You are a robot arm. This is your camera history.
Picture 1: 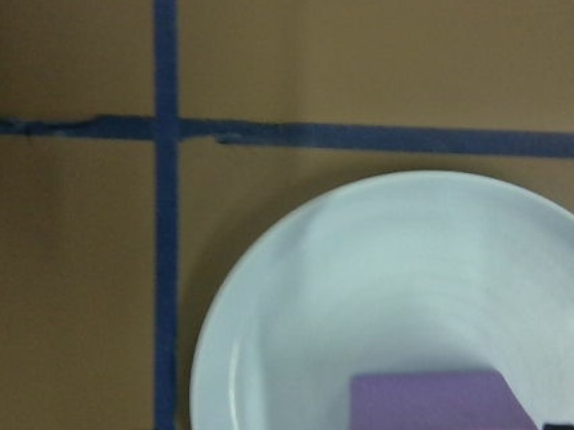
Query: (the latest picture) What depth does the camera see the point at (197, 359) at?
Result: 10.9 inches
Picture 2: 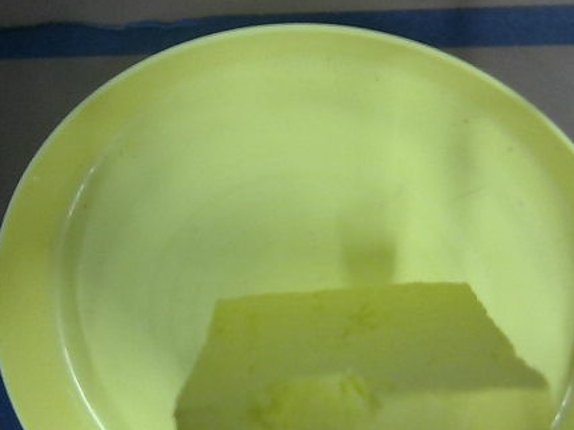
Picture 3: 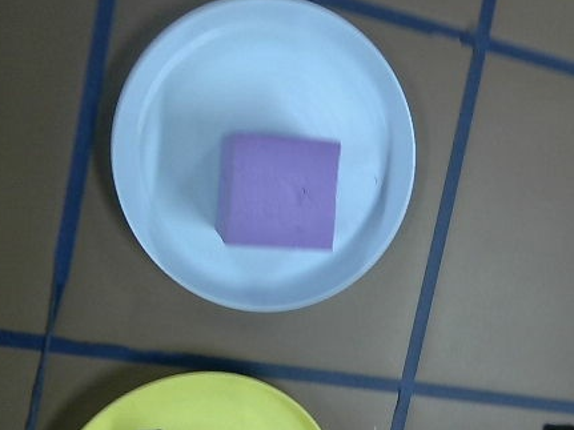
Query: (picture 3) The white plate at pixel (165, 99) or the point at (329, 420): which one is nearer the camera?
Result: the white plate at pixel (165, 99)
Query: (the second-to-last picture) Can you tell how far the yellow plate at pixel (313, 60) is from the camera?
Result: 7.0 inches
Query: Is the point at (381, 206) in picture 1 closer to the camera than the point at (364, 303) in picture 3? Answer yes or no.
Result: yes
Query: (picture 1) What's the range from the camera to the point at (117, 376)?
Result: 11.5 inches
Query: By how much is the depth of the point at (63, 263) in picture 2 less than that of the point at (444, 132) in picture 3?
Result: 8.5 inches
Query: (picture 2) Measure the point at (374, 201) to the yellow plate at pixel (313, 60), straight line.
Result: 1.8 inches
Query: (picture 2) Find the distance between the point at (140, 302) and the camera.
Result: 8.3 inches
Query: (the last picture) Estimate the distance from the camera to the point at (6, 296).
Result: 14.7 inches
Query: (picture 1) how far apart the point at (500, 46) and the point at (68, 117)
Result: 7.5 inches
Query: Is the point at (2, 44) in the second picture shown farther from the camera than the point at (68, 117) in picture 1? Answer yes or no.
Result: no
